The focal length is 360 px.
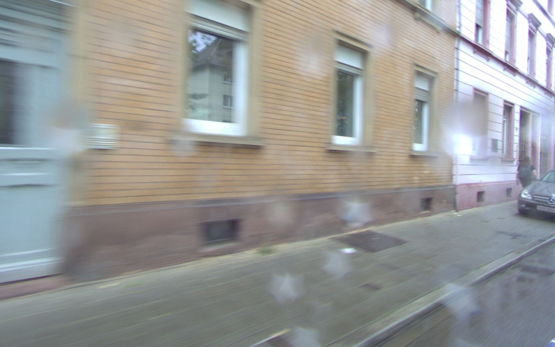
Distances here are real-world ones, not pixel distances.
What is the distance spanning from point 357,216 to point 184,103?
4120 mm

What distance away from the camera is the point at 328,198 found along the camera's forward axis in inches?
245

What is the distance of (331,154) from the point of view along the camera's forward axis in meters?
6.40

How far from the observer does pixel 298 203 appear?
225 inches

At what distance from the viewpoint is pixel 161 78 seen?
424 centimetres

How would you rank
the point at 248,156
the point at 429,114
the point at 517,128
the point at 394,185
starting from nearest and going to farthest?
the point at 248,156, the point at 394,185, the point at 429,114, the point at 517,128

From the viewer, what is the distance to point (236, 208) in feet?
16.1

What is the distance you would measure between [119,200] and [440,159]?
799cm

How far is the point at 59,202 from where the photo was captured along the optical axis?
12.3 feet

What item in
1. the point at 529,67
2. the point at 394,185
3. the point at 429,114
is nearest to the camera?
the point at 394,185

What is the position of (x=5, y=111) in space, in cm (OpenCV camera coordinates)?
(-265, -59, 348)

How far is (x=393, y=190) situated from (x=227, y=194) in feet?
13.7

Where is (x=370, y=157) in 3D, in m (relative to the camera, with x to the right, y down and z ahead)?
(1.83, -0.30, 7.16)

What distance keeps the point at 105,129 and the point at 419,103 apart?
7.97 metres

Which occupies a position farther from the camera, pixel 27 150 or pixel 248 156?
pixel 248 156

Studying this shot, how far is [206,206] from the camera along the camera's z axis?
181 inches

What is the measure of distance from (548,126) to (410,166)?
1355 centimetres

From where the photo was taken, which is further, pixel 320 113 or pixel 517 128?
pixel 517 128

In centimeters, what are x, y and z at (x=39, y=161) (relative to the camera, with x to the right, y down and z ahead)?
(-242, -11, 365)

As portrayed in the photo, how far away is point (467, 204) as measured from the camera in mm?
10333

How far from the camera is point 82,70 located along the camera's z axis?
365 cm

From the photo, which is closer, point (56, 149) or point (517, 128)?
point (56, 149)

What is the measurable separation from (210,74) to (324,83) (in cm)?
195
